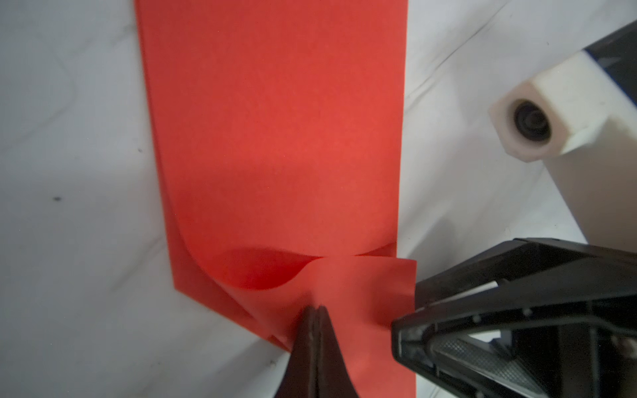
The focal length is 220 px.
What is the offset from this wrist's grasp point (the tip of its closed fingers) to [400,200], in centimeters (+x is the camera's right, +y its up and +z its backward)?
(4.6, 4.8, -2.3)

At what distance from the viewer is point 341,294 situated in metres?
0.101

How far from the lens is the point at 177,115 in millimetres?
70

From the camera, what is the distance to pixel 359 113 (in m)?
0.100

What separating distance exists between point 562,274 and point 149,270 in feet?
0.468

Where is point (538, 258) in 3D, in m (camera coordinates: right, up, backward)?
(0.108, -0.029, -0.107)

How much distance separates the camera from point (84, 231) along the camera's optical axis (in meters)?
0.063

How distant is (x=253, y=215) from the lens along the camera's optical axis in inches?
3.26

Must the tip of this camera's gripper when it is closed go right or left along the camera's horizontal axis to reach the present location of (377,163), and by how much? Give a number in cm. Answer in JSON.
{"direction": "right", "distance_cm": 3.0}

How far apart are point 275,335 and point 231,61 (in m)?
0.096

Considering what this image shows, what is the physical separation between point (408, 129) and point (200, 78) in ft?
0.314

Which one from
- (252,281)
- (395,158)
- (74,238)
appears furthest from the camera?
(395,158)

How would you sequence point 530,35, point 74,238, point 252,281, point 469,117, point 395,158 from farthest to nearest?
point 530,35
point 469,117
point 395,158
point 252,281
point 74,238

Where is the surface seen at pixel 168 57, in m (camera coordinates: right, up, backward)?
(-0.045, 0.039, -0.068)

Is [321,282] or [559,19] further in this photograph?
[559,19]

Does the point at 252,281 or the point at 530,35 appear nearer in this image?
the point at 252,281

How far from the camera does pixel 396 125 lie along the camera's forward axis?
0.365 ft

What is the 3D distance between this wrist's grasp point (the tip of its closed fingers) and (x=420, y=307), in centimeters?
5.7

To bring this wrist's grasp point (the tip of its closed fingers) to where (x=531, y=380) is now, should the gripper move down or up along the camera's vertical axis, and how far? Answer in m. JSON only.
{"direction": "down", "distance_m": 0.027}

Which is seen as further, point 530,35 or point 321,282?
point 530,35

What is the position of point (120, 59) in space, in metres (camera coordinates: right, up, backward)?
(-0.055, 0.036, -0.063)

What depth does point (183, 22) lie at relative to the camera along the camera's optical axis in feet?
0.225

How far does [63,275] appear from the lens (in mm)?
62

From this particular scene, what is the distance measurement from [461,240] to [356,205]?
9.1cm

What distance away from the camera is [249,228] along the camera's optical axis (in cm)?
8.3

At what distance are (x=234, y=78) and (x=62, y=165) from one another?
0.053 m
